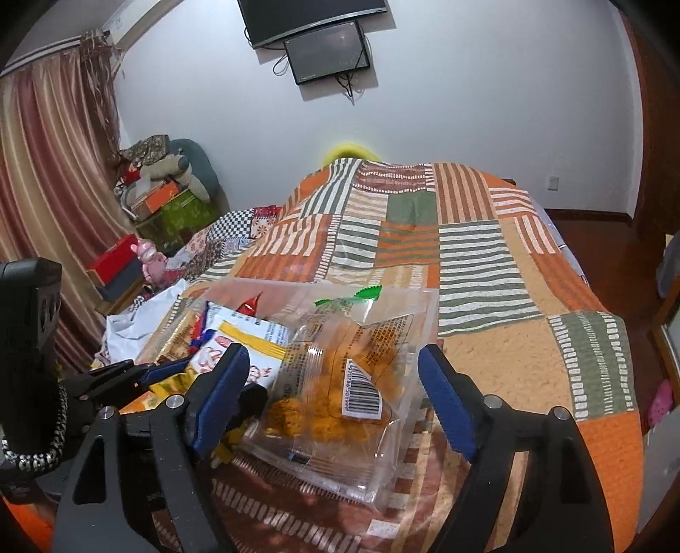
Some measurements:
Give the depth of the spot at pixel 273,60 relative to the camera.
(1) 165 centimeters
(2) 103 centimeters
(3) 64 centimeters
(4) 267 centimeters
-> (2)
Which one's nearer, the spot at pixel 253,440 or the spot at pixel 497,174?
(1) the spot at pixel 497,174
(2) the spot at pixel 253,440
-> (2)
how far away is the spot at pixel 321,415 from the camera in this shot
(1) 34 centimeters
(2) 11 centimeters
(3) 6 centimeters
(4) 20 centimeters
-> (2)
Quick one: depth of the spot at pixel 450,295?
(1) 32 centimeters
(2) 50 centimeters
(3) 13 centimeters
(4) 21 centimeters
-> (1)
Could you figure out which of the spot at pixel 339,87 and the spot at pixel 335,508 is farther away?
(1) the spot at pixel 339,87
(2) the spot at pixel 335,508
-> (1)
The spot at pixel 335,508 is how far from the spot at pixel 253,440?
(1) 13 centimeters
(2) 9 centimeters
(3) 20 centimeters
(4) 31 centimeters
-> (2)
